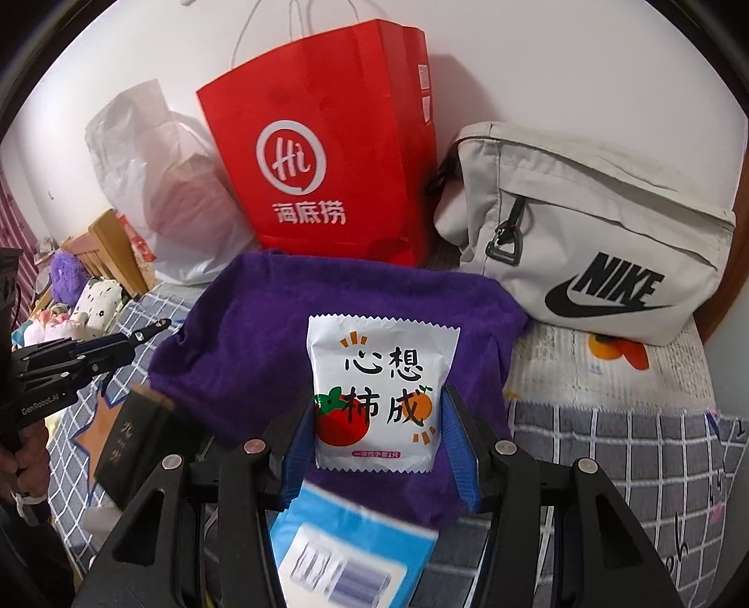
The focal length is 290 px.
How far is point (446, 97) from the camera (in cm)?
25.1
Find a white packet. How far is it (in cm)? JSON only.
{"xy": [380, 372], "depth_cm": 11.1}
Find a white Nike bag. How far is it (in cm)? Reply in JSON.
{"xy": [599, 237], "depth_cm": 18.0}
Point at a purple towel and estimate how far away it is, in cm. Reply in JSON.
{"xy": [238, 366], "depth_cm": 27.5}
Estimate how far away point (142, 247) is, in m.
0.306
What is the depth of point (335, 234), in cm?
30.1
